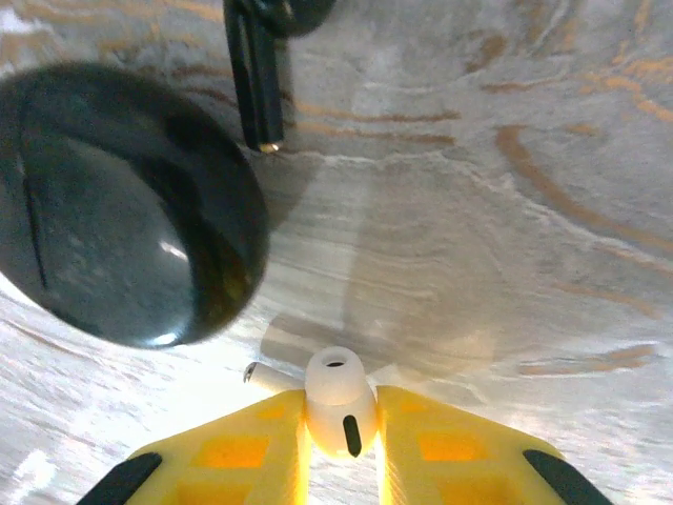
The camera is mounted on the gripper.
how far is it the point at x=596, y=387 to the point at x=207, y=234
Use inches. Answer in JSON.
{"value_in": 3.2}
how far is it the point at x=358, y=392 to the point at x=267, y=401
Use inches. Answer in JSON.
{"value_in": 0.7}
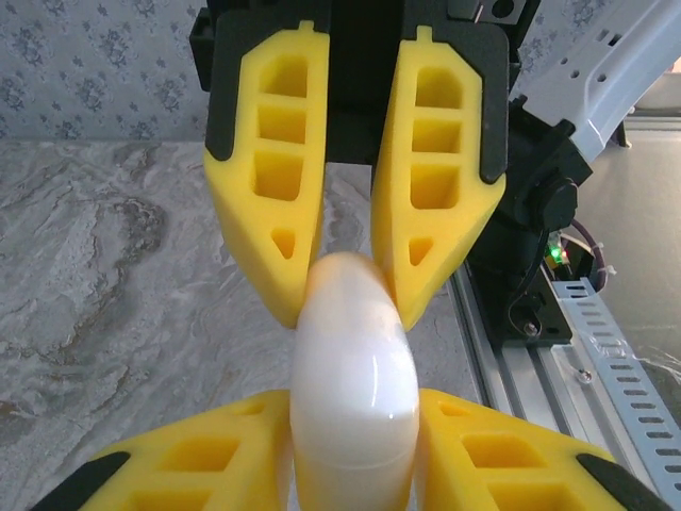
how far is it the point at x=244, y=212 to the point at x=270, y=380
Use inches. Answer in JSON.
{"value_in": 10.2}
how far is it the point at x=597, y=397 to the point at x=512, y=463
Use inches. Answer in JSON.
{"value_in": 12.2}
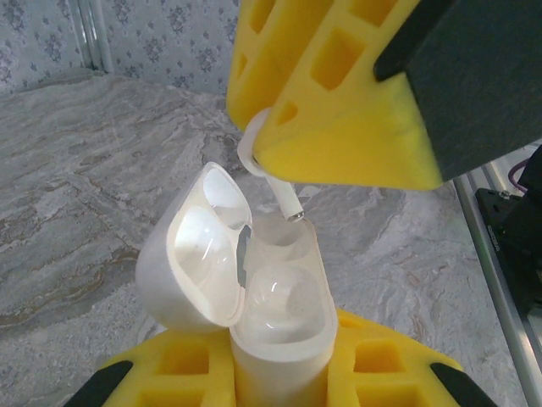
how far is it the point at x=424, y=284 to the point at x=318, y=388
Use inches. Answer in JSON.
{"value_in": 12.3}
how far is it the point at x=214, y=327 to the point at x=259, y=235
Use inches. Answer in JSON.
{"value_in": 1.1}
